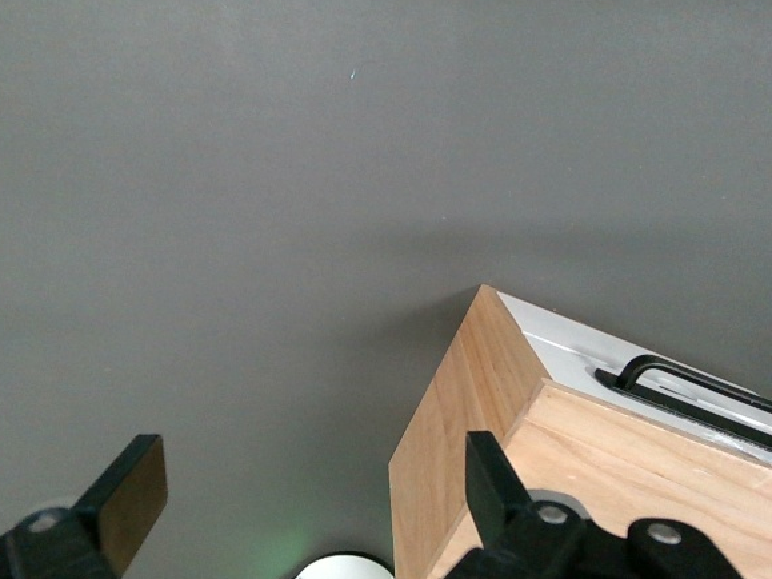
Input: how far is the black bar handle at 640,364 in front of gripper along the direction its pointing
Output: 9.5 inches
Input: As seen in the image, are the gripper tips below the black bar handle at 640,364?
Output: yes
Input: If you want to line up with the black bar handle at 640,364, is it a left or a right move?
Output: right
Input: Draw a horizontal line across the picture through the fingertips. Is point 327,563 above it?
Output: no
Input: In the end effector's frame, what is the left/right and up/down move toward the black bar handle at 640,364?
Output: right 9.5 inches, down 1.3 inches
